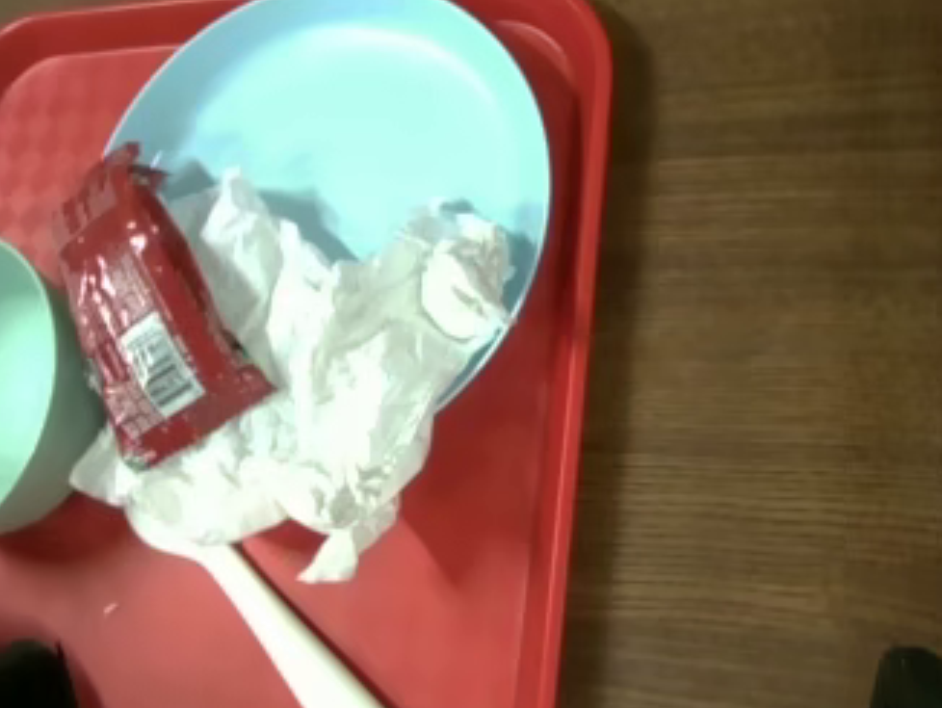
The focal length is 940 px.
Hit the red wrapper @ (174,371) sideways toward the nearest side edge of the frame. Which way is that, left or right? left
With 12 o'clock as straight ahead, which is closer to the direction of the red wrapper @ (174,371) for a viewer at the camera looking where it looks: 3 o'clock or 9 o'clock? 9 o'clock
